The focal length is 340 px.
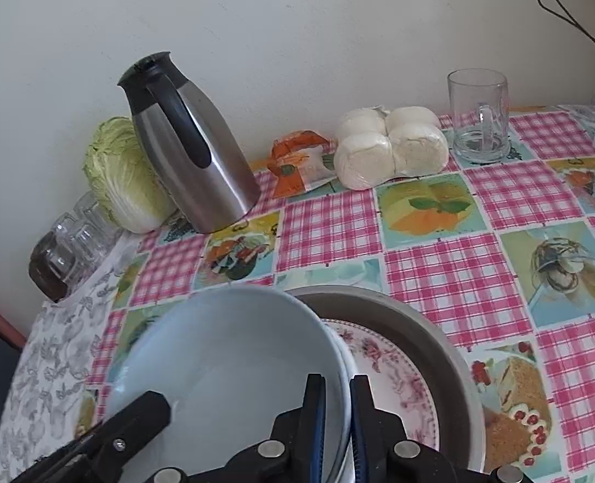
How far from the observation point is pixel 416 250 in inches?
13.16

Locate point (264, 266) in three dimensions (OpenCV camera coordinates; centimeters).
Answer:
(-3.9, 3.0, 39.9)

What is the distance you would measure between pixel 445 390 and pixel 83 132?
0.779m

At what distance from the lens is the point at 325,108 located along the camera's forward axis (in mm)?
577

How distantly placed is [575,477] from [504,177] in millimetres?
346

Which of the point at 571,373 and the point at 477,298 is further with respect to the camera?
the point at 477,298

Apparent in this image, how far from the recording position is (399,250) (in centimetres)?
34.2

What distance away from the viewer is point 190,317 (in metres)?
0.158

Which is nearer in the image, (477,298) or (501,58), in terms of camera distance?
(477,298)

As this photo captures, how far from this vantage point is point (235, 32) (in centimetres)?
48.5

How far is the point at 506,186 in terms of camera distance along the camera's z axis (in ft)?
1.138

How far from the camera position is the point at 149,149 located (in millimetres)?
430

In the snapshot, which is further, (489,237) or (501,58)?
(501,58)

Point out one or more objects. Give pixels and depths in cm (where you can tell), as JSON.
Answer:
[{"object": "glass mug", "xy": [480, 116]}, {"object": "pink floral plate", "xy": [396, 375], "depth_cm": 20.4}, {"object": "round metal pan", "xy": [439, 348], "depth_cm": 19.3}]

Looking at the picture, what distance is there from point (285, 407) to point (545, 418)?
0.201m

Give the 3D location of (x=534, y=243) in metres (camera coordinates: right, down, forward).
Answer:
(0.241, -0.008, 0.284)

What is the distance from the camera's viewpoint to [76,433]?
0.321 metres

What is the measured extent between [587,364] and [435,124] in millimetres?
334
